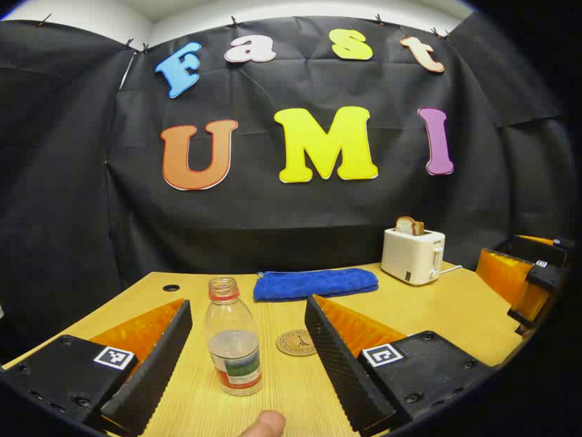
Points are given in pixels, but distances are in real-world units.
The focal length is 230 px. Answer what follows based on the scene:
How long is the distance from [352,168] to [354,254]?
1.113ft

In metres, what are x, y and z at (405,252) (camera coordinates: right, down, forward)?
(0.335, 0.110, 0.591)

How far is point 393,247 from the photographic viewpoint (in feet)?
2.140

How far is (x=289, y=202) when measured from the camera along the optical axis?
744mm

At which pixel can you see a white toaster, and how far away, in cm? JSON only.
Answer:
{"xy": [412, 254], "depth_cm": 56.0}

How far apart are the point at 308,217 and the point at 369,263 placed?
1.027ft

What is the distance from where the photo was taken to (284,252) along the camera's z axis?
2.471 ft

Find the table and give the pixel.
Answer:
(450, 305)

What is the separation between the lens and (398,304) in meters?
0.485

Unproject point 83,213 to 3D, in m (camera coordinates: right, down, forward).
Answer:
(-0.716, -0.014, 0.542)

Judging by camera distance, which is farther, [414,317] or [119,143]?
[119,143]

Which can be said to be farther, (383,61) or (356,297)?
(383,61)

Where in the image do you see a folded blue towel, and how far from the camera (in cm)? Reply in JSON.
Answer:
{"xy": [315, 284], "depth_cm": 58.7}

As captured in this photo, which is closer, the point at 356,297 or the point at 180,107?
the point at 356,297

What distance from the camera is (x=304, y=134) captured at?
730 millimetres

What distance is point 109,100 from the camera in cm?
59.7

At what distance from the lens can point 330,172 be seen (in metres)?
0.744

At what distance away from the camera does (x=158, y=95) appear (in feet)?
2.241

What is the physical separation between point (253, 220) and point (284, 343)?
46.8 cm

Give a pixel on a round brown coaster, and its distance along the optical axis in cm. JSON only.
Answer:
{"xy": [297, 342], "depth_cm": 35.3}

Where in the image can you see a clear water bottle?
(232, 340)

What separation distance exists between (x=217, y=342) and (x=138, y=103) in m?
1.002
